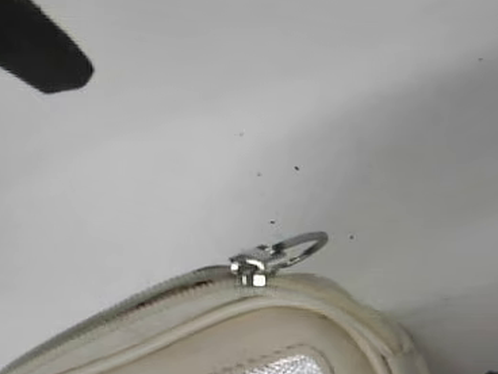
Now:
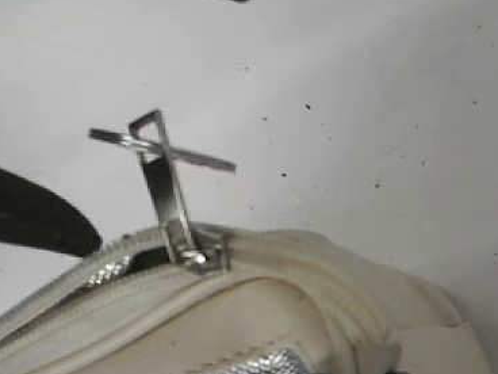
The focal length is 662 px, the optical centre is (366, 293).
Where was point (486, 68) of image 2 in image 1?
[442, 151]
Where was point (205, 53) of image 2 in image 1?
[208, 117]
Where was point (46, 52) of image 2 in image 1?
[62, 102]
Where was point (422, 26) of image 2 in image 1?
[393, 113]
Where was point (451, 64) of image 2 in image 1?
[414, 145]
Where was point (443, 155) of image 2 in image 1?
[405, 216]
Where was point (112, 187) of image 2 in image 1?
[115, 223]
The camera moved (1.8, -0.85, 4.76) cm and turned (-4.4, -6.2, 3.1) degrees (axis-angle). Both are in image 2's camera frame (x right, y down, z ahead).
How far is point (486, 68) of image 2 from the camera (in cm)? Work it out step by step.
In image 1: (442, 151)
Lens distortion: small
Corrected for the turn = (442, 151) rotated by (4.4, 6.2, -3.1) degrees = (509, 88)
Disparity in x = 509 - 486 = 23 px
Pixels from centre = 509 - 366 = 143 px
Depth = (focal length × move right - pixels from centre × move ahead) / disparity = (662 × 1.8 - 143 × 4.76) / 23 = (1191.6 - 680.68) / 23 = 510.92 / 23 = 22.2 cm
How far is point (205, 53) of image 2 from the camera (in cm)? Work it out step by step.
In image 1: (208, 117)
Lens distortion: small
Corrected for the turn = (208, 117) rotated by (4.4, 6.2, -3.1) degrees = (269, 73)
Disparity in x = 269 - 205 = 64 px
Pixels from centre = 269 - 366 = -97 px
Depth = (focal length × move right - pixels from centre × move ahead) / disparity = (662 × 1.8 - (-97) × 4.76) / 64 = (1191.6 - (-461.72)) / 64 = 1653.32 / 64 = 25.8 cm
